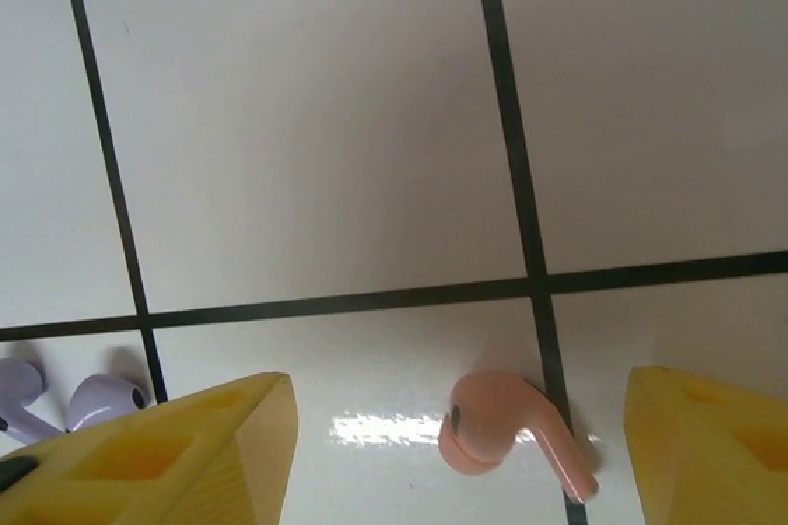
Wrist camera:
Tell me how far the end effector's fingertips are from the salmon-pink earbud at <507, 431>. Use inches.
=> About 0.8 inches.
